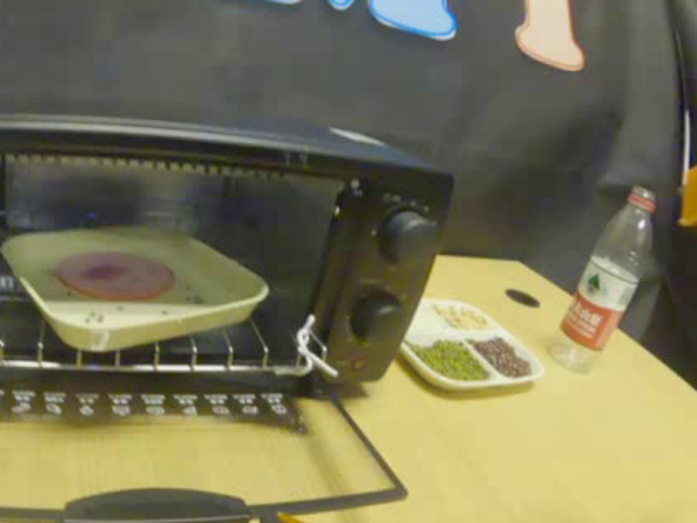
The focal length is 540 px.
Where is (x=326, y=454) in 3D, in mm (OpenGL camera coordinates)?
(-7, -146, -338)

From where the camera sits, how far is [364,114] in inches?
28.01

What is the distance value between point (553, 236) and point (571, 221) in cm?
6.6

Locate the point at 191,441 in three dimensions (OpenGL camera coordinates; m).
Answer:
(-0.096, -0.133, -0.312)

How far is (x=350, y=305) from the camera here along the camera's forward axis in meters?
0.364

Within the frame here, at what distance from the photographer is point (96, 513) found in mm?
193

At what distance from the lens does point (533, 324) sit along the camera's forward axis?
67.4 centimetres

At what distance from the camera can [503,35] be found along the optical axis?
0.788 meters

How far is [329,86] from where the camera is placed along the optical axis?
0.672 m

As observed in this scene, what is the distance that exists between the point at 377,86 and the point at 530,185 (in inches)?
15.04

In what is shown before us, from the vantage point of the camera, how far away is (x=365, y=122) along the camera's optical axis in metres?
0.717

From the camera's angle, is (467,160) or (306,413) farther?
(467,160)

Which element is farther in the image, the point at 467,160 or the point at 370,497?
the point at 467,160

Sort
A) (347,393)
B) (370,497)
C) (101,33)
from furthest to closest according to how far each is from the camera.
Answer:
(101,33) → (347,393) → (370,497)

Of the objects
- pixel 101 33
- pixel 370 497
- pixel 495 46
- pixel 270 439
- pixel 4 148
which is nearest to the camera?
pixel 4 148

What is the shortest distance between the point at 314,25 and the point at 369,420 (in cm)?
53.7

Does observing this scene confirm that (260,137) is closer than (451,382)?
Yes

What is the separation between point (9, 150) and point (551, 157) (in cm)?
92.1

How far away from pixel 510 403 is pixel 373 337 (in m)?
0.195

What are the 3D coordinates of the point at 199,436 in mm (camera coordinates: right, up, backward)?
(-92, -132, -320)

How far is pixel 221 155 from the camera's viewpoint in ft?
0.907

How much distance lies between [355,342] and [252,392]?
89 mm

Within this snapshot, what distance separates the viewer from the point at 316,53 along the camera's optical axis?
0.646 meters
